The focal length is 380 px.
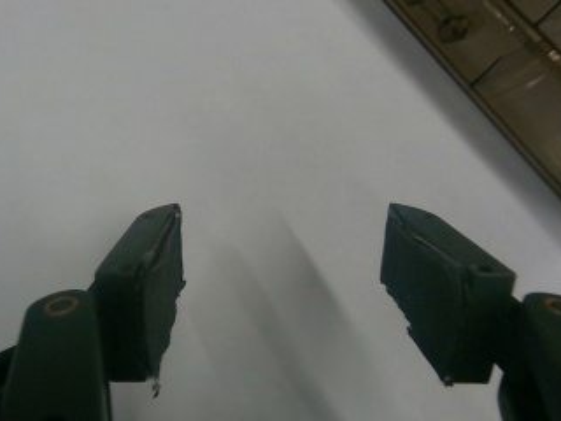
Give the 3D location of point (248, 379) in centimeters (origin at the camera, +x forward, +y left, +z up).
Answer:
(11.5, 1.0, -5.1)

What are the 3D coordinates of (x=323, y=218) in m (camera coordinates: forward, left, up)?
(0.143, -0.016, -0.003)

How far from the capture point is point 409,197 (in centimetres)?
15.3

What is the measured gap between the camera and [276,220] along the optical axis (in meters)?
0.138

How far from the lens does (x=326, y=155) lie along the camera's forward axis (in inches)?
6.09

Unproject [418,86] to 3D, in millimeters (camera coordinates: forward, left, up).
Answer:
(185, -65, 58)

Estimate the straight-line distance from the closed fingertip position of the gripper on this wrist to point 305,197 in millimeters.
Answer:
35

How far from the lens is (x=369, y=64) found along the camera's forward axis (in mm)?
183

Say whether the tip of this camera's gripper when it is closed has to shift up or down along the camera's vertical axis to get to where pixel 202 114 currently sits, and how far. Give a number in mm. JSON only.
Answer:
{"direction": "up", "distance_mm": 44}

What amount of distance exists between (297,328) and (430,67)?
0.145 m

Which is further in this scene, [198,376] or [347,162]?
[347,162]

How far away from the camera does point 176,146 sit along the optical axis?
0.138 m

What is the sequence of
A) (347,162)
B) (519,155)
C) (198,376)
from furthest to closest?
(519,155) > (347,162) > (198,376)

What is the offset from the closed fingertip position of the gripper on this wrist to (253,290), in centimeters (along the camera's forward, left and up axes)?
(1.3, 0.9, -2.0)

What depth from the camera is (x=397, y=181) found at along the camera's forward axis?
0.156 m

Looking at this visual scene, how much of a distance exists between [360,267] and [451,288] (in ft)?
0.174

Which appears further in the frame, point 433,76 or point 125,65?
point 433,76

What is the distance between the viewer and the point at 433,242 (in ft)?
0.265

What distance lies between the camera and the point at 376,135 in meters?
0.166

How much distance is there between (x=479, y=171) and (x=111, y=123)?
15.4 cm

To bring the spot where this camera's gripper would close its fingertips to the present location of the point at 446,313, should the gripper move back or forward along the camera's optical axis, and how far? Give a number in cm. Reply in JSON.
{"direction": "back", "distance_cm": 3.8}

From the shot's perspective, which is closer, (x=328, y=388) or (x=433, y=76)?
(x=328, y=388)

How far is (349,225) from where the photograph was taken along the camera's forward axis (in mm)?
136

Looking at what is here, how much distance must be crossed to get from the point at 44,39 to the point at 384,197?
0.471ft

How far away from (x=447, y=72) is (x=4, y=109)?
0.630 ft

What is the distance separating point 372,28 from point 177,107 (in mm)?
111

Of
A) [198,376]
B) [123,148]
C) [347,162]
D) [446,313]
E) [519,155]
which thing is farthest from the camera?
[519,155]
